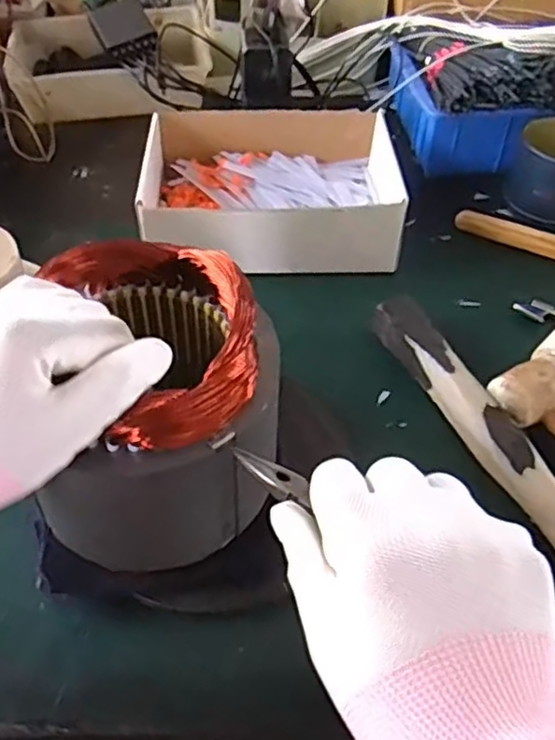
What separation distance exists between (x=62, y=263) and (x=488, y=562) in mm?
267

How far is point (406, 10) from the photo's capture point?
82.0 cm

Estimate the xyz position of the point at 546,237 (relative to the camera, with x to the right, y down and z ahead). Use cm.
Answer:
(26.8, -13.2, 66.9)

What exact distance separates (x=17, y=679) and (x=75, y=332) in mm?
241

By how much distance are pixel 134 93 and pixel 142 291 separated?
1.547ft

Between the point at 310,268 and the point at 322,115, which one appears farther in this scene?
the point at 322,115

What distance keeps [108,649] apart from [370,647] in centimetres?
23.5

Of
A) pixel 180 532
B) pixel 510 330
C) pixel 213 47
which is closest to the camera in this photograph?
pixel 180 532

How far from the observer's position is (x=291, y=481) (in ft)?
1.039

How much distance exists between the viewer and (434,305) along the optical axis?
2.004ft

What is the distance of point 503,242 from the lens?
2.228 feet

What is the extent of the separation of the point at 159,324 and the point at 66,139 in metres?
0.467

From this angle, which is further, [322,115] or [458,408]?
[322,115]

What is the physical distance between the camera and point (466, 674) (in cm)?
23.3

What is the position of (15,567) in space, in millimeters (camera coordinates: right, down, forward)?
(-171, 128, 447)

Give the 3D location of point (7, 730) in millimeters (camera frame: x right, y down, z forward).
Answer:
(-156, 207, 401)

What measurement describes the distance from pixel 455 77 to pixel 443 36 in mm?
92

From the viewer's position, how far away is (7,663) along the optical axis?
0.419 m

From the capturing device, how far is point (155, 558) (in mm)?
421

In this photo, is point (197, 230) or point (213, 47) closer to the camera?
point (197, 230)

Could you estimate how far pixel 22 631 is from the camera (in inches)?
16.91

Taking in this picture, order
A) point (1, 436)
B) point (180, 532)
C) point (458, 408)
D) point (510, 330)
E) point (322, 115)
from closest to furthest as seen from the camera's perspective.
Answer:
point (1, 436) < point (180, 532) < point (458, 408) < point (510, 330) < point (322, 115)

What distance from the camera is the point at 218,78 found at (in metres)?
0.854
